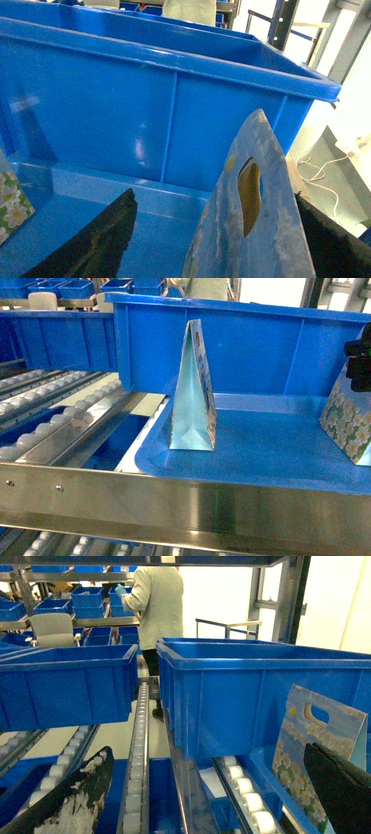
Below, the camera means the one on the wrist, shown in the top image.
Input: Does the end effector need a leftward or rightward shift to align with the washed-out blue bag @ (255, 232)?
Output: right
